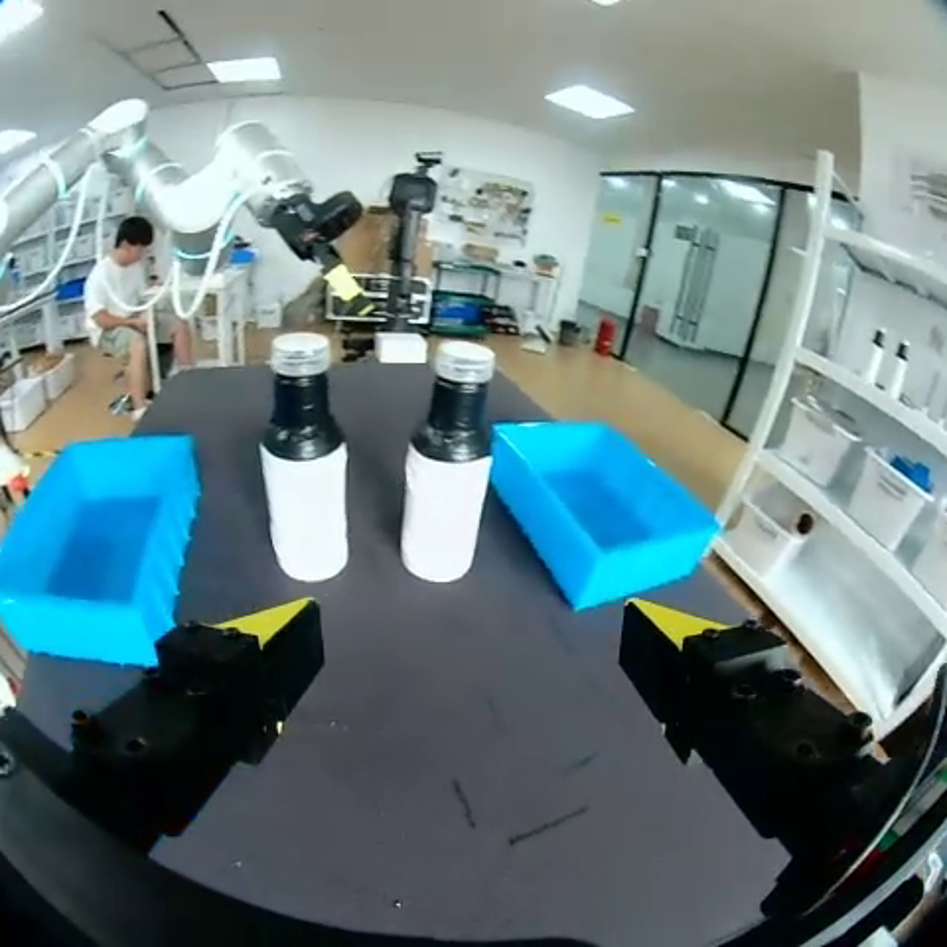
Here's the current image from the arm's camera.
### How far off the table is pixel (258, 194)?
31.6 cm.

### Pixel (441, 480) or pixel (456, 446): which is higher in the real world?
Pixel (456, 446).

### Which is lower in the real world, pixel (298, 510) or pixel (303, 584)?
Pixel (303, 584).

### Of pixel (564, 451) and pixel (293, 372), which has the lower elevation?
Pixel (564, 451).

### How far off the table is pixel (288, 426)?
14.4 cm.

